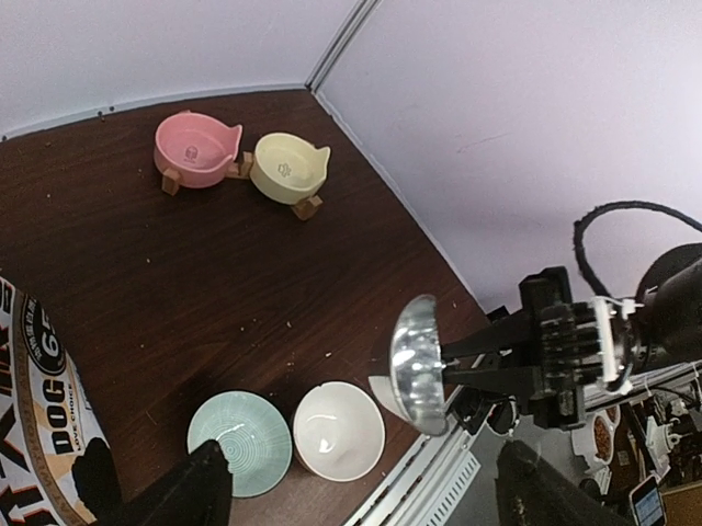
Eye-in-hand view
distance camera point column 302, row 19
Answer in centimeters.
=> 62.3 cm
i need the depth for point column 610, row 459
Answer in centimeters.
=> 69.7 cm
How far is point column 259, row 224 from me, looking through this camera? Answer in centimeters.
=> 54.2 cm
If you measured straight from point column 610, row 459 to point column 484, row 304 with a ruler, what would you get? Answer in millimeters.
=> 534 mm
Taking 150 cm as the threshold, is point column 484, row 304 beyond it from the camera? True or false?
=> false
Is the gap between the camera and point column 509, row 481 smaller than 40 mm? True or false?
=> false
